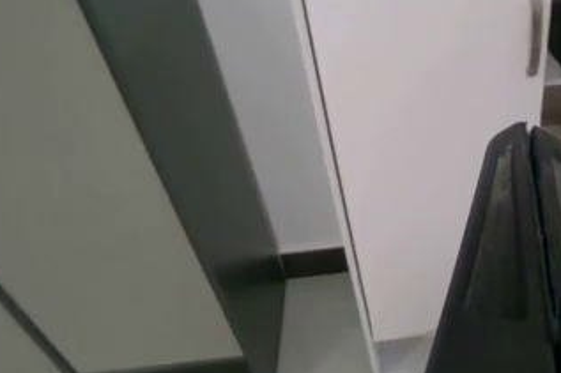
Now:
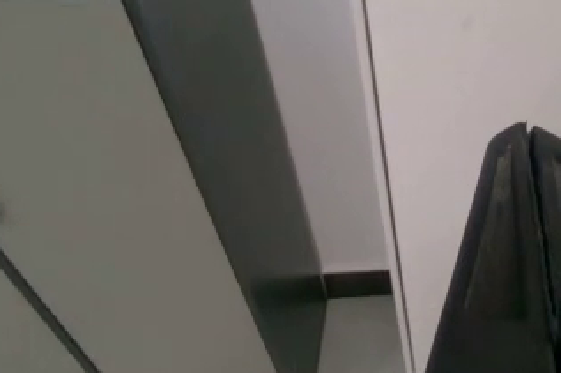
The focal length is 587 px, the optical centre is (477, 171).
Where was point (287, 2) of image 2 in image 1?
out of view
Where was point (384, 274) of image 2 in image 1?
[339, 252]
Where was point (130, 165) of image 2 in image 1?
[82, 137]
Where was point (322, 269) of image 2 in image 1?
[280, 249]
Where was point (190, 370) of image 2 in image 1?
[152, 346]
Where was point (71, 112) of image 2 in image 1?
[21, 86]
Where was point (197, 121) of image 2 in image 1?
[145, 93]
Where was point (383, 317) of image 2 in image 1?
[341, 294]
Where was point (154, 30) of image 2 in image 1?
[100, 4]
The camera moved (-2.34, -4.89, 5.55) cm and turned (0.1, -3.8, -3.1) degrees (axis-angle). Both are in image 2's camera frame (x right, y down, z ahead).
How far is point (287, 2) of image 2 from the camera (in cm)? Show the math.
In image 1: out of view, so can't triangulate
Depth by eye ≈ 76.3 cm
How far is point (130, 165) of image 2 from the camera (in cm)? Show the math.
In image 1: (82, 137)
Lens distortion: small
Without the rotation = (82, 137) rotated by (-0.1, 3.8, 3.1) degrees = (138, 120)
Disparity in y = 120 − 165 = -45 px
Pixels from centre = 120 − 171 = -51 px
Depth = (focal length × move down − pixels from centre × move ahead) / disparity = (587 × (-4.89) − (-51) × 5.55) / (-45) = (-2870.43 − (-283.05)) / (-45) = -2587.38 / (-45) = 57.5 cm
